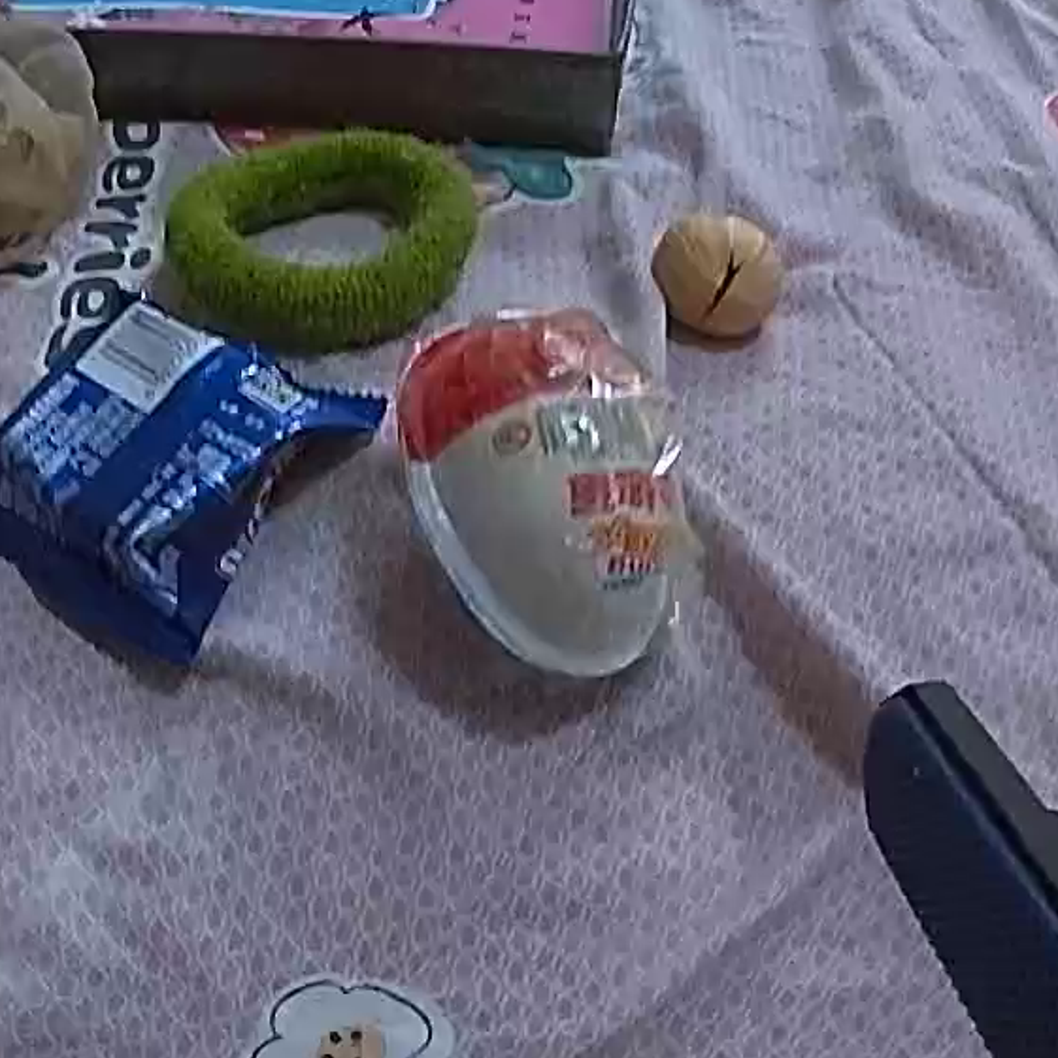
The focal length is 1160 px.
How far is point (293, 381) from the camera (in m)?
0.249
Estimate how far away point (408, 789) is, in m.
0.200
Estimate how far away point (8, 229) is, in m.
0.309
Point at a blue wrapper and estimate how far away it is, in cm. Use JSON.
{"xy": [121, 489], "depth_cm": 22.2}
